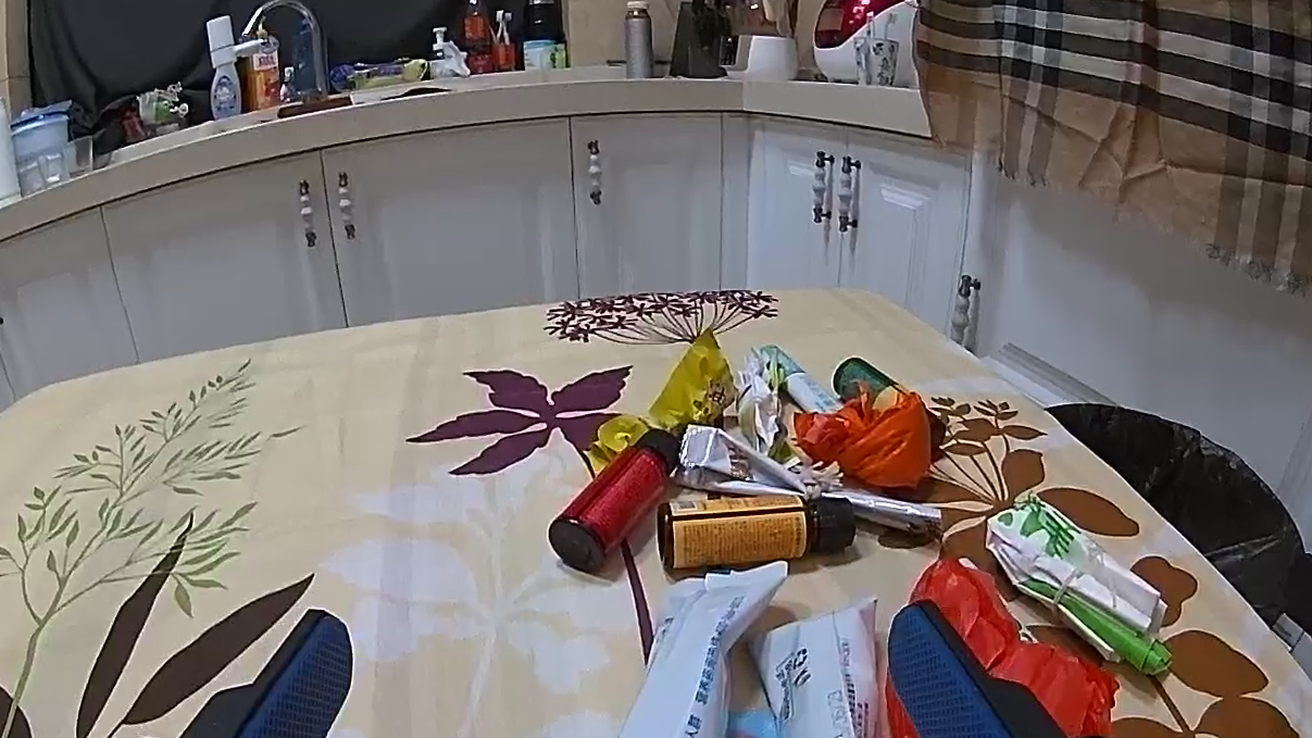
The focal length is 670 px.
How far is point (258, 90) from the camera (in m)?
1.308
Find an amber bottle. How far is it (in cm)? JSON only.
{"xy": [740, 533], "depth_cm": 22.6}
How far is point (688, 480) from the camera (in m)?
0.277
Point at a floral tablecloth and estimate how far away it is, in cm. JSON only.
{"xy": [175, 571], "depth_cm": 23.2}
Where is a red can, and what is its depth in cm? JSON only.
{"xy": [610, 500], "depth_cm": 23.9}
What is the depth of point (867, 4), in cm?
100.6
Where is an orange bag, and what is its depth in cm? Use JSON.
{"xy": [871, 440], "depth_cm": 26.1}
